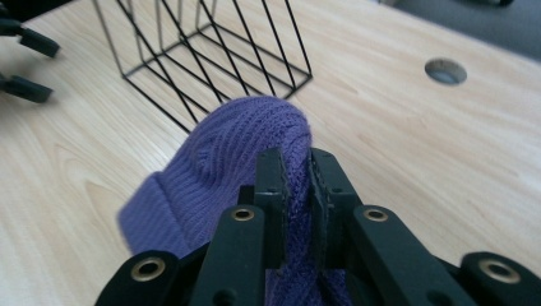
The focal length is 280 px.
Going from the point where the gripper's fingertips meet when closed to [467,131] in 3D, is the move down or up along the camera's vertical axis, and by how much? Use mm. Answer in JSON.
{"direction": "up", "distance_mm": 32}

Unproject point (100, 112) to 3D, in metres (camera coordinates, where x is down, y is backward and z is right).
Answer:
(-0.050, -0.334, -0.205)

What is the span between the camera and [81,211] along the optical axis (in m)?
0.263

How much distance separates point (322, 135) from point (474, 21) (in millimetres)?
1525

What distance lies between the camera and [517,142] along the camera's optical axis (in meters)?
0.286

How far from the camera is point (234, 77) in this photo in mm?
355

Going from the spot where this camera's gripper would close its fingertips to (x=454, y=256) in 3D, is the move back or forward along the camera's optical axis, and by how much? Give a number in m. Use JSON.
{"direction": "forward", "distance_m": 0.115}

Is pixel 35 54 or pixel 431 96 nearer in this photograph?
pixel 431 96

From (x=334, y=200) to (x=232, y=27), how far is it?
0.402 metres

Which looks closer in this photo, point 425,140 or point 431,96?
point 425,140

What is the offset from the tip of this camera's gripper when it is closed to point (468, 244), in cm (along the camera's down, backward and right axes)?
(6.9, -12.1, 16.0)

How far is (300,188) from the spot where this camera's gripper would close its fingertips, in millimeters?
13

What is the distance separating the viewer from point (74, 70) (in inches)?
14.92

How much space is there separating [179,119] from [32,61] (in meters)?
0.259

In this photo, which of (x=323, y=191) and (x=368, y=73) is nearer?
(x=323, y=191)

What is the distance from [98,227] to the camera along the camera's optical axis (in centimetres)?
25.4

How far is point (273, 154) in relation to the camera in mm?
106

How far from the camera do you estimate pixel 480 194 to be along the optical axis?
0.256 m

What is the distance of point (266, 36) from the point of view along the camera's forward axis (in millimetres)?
401

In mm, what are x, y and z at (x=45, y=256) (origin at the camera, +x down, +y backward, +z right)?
(90, -239, -195)

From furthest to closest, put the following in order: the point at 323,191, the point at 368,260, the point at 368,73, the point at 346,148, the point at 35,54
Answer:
the point at 35,54, the point at 368,73, the point at 346,148, the point at 323,191, the point at 368,260

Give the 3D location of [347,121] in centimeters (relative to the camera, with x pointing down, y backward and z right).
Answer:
(-3.6, -30.9, 8.7)

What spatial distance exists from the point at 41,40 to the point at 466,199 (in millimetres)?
539

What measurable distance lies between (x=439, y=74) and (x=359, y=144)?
6.22 inches

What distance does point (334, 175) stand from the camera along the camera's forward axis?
0.087m

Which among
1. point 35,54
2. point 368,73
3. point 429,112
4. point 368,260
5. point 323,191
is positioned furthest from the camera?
point 35,54

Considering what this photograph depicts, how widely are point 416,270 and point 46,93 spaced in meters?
0.412
